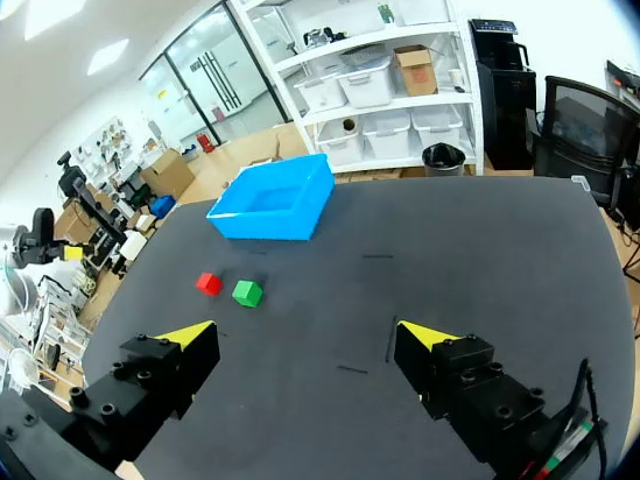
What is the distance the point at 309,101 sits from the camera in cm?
139.3

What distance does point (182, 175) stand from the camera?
3052mm

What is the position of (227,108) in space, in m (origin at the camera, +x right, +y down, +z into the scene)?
(-1.476, -2.116, 3.375)

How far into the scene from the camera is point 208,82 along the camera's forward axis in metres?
3.03

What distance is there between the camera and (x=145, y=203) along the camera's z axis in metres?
3.08

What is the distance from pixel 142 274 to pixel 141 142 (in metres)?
4.37

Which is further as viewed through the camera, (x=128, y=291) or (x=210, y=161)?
(x=210, y=161)

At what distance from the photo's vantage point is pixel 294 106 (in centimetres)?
141.0

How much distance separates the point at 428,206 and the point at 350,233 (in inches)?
5.30

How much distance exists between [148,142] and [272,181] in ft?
14.54

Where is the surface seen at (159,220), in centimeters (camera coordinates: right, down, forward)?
(-213.1, -25.5, 277.1)

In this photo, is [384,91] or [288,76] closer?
[384,91]

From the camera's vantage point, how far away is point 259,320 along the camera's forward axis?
0.34 metres

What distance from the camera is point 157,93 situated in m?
3.20

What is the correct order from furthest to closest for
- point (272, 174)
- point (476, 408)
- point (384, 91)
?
point (384, 91), point (272, 174), point (476, 408)

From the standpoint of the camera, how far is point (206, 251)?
1.696 ft

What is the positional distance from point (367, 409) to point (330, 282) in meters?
0.18

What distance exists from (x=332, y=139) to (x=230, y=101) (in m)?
2.73

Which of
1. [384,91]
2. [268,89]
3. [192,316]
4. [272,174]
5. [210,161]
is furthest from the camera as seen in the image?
[210,161]

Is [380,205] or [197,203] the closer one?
[380,205]

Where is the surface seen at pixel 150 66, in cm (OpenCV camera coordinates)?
(-299.9, -309.4, 277.6)

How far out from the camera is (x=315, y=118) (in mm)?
1410

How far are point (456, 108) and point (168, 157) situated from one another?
3.48m
